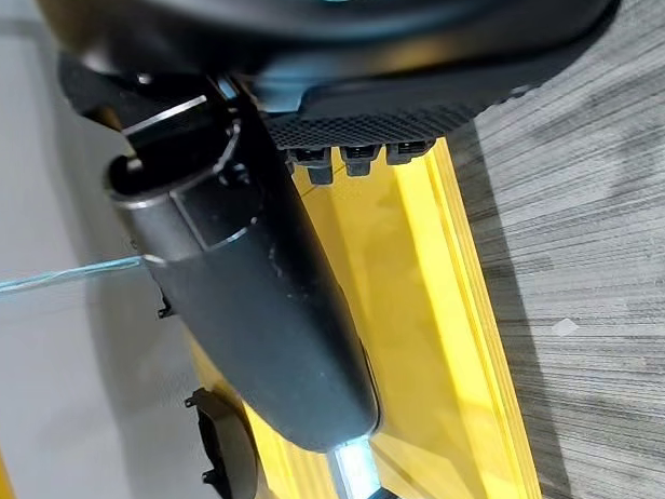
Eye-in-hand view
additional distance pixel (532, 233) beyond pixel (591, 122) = 10.7 cm
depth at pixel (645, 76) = 50.9 cm
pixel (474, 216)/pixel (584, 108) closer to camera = Pixel (584, 108)
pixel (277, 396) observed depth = 7.6 cm
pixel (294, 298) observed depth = 6.5 cm
